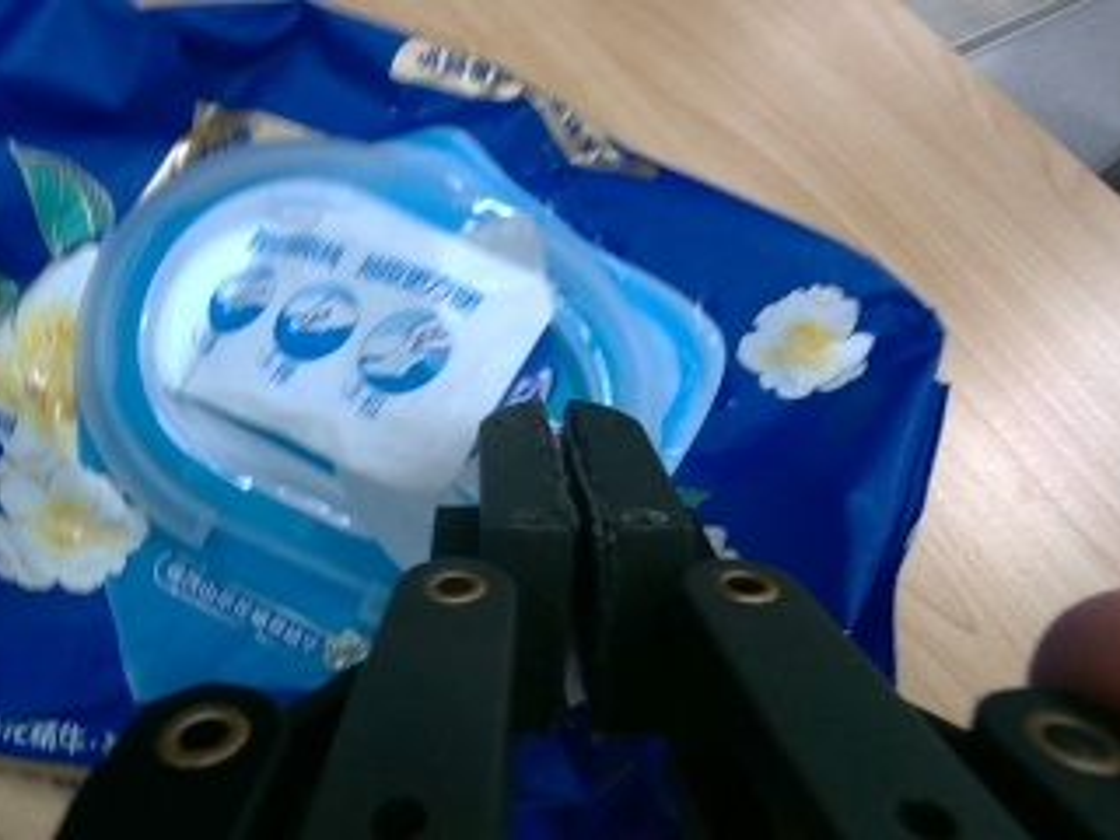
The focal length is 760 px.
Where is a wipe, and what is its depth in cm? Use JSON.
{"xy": [365, 323], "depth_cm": 12.7}
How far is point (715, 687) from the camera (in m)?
0.062
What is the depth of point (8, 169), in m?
0.135
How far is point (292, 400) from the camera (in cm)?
12.3
